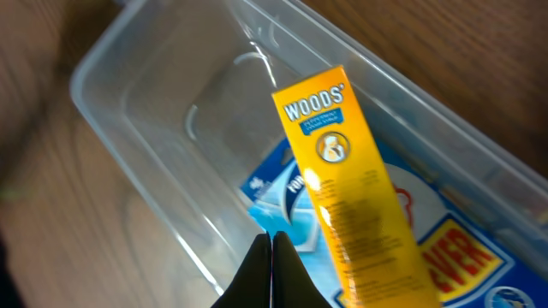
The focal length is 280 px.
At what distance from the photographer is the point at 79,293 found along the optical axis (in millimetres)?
272

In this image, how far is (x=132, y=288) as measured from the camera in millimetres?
257

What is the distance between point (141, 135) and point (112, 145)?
0.114 ft

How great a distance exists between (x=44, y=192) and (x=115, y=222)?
0.102m

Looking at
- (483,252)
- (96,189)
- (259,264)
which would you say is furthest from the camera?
(96,189)

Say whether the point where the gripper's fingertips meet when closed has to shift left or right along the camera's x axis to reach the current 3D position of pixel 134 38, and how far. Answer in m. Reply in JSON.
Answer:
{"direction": "left", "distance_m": 0.093}

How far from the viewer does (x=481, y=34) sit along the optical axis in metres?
0.210

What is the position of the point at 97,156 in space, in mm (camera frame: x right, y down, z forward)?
(-182, 4, 289)

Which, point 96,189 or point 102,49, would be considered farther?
point 96,189

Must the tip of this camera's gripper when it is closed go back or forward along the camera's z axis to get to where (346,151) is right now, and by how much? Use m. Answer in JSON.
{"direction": "forward", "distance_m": 0.043}

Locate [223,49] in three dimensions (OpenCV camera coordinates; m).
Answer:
(-0.046, -0.100, 0.266)

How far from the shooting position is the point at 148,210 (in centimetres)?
26.4

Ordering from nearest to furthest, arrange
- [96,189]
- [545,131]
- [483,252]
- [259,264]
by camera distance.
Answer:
[259,264] < [483,252] < [545,131] < [96,189]

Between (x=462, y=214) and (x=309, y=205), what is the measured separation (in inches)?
3.64

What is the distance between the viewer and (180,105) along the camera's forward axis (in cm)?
27.0

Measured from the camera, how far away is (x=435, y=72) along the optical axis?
0.704ft

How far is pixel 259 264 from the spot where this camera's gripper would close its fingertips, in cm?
2.6

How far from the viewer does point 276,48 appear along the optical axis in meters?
0.242

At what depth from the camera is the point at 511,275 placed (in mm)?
155

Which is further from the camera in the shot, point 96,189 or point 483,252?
point 96,189

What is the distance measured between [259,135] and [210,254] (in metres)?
0.112

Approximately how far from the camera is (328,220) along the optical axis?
13.6 centimetres

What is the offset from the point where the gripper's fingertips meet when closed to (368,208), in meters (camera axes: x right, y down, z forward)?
(0.046, -0.008, 0.037)

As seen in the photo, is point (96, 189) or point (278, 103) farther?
point (96, 189)

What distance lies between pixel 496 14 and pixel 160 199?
0.318 meters

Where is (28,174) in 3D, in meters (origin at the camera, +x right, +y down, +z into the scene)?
(-0.275, 0.024, 0.311)

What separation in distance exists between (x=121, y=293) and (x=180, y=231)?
8.6 cm
